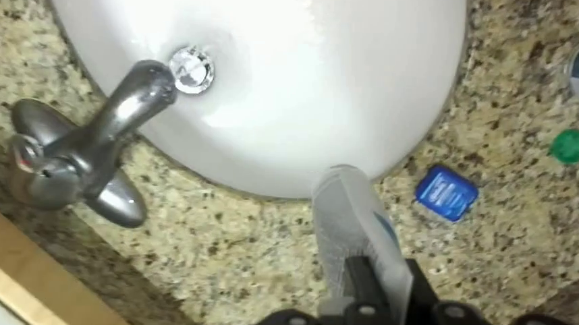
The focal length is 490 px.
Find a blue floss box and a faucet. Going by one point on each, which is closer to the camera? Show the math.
Blue floss box: pixel (446, 193), depth ≈ 47.9 cm
Faucet: pixel (65, 156), depth ≈ 42.9 cm
Depths: 42.9 < 47.9
Closer: faucet
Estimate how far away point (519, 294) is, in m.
0.54
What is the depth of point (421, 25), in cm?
44.2
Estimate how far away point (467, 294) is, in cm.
54.2
